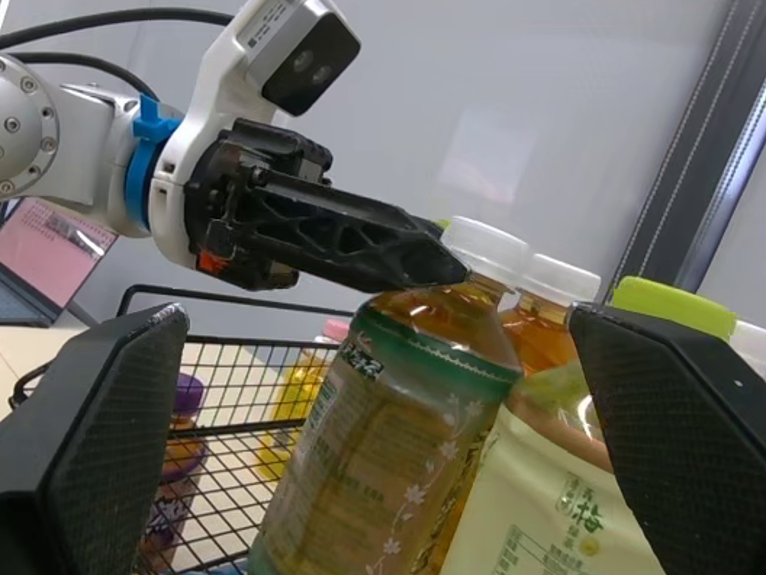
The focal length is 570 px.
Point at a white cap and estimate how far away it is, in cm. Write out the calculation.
Position in the image: (491, 251)
Edge pixels: (445, 229), (523, 268)
Apparent size = √((523 − 445)² + (268 − 229)²) = 87 px
Physical size ≈ 2.9 cm
Depth = focal length × physical size ÷ apparent size = 570 × 2.9 ÷ 87 = 19.0 cm
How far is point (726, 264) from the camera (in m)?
0.655
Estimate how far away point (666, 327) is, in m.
0.081
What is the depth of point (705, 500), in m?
0.065
